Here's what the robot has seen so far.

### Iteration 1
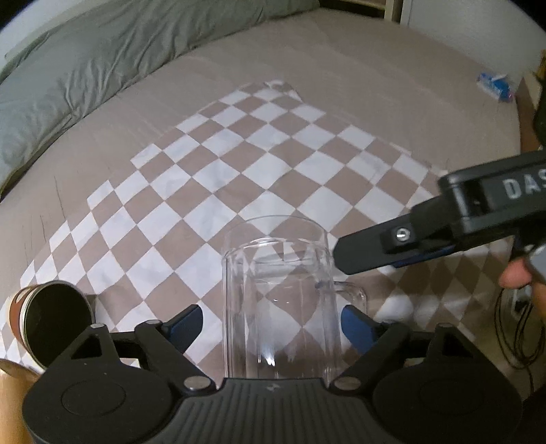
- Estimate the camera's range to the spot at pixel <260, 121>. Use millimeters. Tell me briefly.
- About 299 millimetres.
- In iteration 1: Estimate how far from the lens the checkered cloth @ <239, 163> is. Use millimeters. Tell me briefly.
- Estimated at 267 millimetres.

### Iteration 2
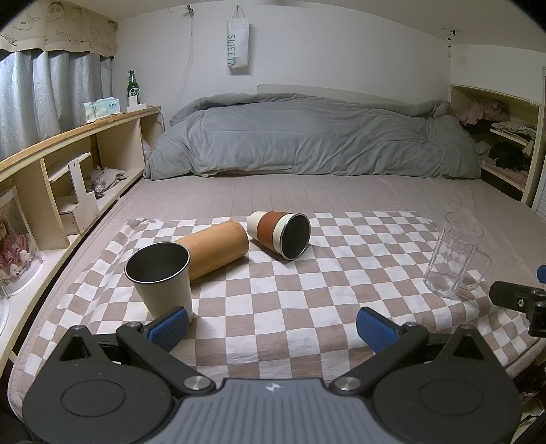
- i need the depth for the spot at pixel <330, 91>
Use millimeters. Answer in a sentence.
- I'd estimate 1259 millimetres.
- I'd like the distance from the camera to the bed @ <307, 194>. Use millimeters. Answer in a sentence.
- The bed @ <307, 194> sits about 918 millimetres away.
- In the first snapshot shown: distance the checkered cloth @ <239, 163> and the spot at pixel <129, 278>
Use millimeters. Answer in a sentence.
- My estimate is 165 millimetres.
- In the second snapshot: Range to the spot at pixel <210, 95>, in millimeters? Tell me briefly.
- Looks like 1219 millimetres.
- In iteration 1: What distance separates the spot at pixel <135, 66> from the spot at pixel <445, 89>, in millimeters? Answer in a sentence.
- It comes to 920 millimetres.
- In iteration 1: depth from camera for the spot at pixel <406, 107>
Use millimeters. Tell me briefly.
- Roughly 428 millimetres.
